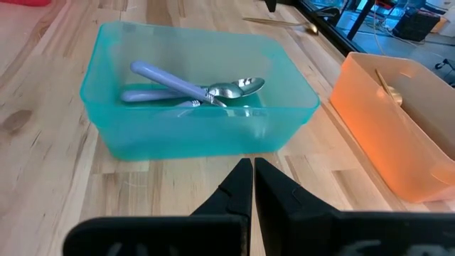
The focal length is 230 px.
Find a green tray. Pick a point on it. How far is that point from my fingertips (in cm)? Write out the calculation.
Where the fingertips would meet: pixel (254, 168), depth ≈ 10.9 cm
Green tray: pixel (200, 128), depth ≈ 18.4 cm
Ahead = object depth − fingertip depth = 18.4 − 10.9 = 7.5 cm
Right of the fingertips ≈ -3.6 cm
Down from the fingertips ≈ -1.9 cm
Straight-line distance = √(ahead² + right² + down²) = √(7.5² + (-3.6)² + (-1.9)²) = 8.5 cm
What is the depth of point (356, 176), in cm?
24.2
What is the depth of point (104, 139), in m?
0.172
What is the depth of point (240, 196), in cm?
6.7
